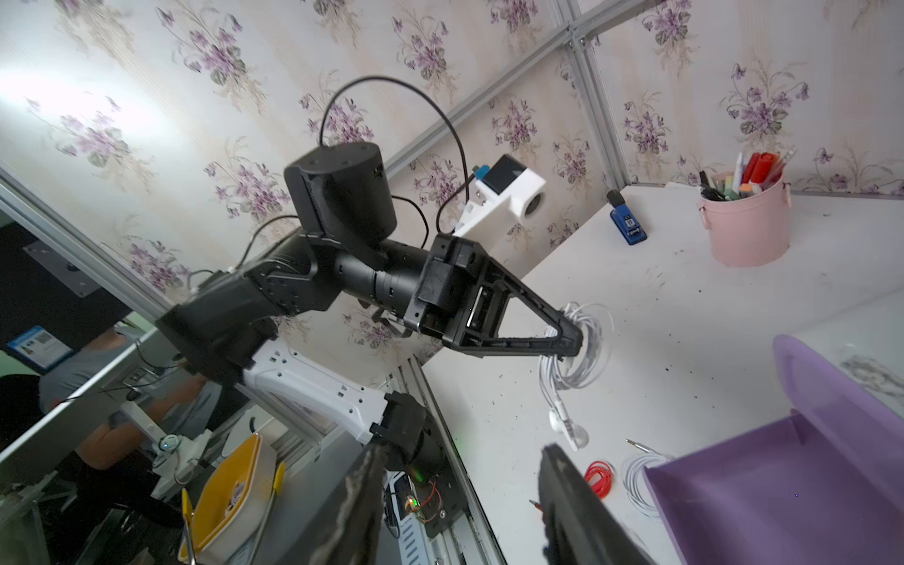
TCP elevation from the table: 0.355 m
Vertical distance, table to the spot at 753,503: 0.073 m
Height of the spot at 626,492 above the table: 0.000 m
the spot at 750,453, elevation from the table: 0.090 m
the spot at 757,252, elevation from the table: 0.023 m
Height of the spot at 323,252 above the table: 0.388 m
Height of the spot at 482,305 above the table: 0.313 m
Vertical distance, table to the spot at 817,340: 0.228 m
